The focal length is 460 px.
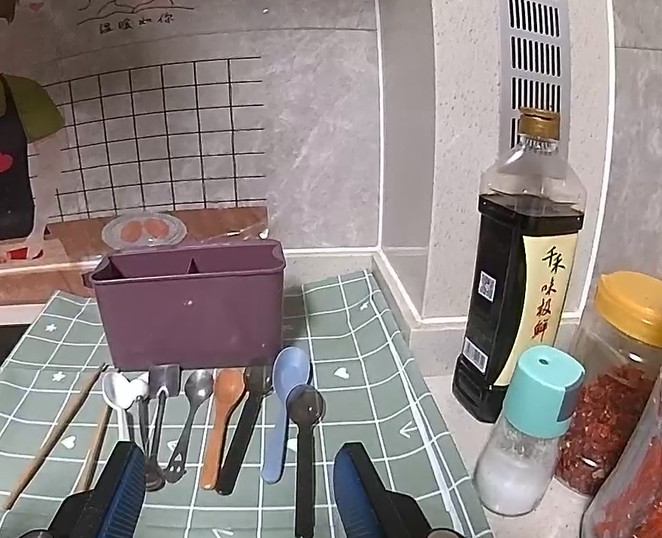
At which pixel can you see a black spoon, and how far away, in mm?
(305, 462), 336 mm

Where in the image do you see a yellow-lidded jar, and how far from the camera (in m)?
(614, 379), 0.280 m

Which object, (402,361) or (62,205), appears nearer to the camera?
(402,361)

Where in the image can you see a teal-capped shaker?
[532,439]

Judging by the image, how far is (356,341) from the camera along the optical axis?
0.500m

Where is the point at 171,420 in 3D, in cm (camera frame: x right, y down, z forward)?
(-13.9, 13.4, 37.6)

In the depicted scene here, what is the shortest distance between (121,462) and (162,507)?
0.236 metres

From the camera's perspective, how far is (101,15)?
46.1 centimetres

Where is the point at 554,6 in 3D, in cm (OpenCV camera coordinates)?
(21.2, -24.0, 33.6)

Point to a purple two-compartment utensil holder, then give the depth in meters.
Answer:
(193,315), 0.427 meters

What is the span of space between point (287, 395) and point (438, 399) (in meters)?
0.145

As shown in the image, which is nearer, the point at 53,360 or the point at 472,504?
the point at 472,504

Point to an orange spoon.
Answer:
(223, 417)

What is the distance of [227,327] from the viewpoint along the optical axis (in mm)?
439

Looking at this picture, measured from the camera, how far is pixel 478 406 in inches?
15.33

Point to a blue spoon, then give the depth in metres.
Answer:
[290, 370], 0.432 metres

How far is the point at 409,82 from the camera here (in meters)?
0.439

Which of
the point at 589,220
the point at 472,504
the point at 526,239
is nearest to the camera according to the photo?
the point at 472,504

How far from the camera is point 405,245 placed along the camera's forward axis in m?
0.501

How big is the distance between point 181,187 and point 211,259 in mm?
137

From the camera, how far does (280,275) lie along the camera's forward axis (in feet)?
1.430

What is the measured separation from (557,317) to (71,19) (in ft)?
2.046

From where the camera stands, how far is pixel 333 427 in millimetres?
380
